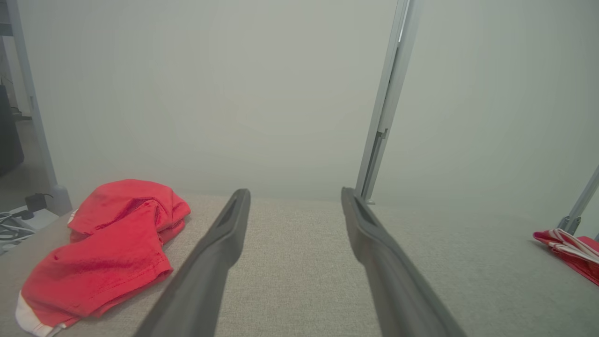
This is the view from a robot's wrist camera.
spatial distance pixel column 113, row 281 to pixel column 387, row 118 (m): 0.755
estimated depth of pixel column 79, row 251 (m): 0.222
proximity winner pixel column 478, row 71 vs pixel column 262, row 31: pixel column 262, row 31
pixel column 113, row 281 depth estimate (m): 0.221
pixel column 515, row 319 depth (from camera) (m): 0.257
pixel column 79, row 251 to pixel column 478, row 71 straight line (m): 0.998
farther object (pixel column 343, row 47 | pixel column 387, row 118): pixel column 387, row 118
